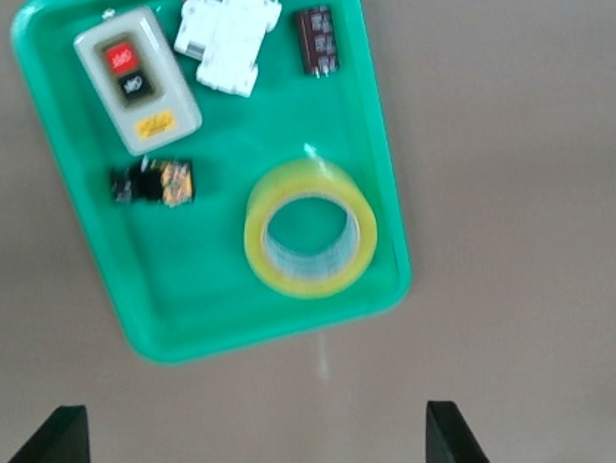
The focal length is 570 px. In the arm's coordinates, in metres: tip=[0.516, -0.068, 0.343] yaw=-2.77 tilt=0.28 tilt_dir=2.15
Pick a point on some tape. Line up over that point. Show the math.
Tape: at (323, 273)
Where the gripper would land: (259, 129)
Gap right in the image ≈ 0.050 m
Gap up in the image ≈ -0.122 m
Image right, in the arm's axes = (cos(yaw), sin(yaw)) = (cos(-2.77), sin(-2.77)) = (-0.932, -0.363)
Image up, in the arm's axes = (-sin(yaw), cos(yaw)) = (0.363, -0.932)
Move = gap right × image right + gap up × image up = 0.050 × (-0.932, -0.363) + (-0.122) × (0.363, -0.932) = (-0.091, 0.096) m
Target = tip + move = (0.516, -0.068) + (-0.091, 0.096) = (0.425, 0.028) m
Length of the move = √((-0.091)² + 0.096²) = 0.132 m
Lined up before moving (within 0.02 m)? 0.132 ≥ 0.02, so no
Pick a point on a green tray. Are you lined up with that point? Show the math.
Green tray: at (184, 291)
Where the gripper would land: (259, 129)
Gap right in the image ≈ -0.076 m
Gap up in the image ≈ -0.152 m
Image right, in the arm's axes = (cos(yaw), sin(yaw)) = (cos(-2.77), sin(-2.77)) = (-0.932, -0.363)
Image up, in the arm's axes = (-sin(yaw), cos(yaw)) = (0.363, -0.932)
Move = gap right × image right + gap up × image up = -0.076 × (-0.932, -0.363) + (-0.152) × (0.363, -0.932) = (0.016, 0.169) m
Target = tip + move = (0.516, -0.068) + (0.016, 0.169) = (0.532, 0.101) m
Length of the move = √(0.016² + 0.169²) = 0.170 m
Lined up (within 0.02 m)? 0.170 ≥ 0.02, so no
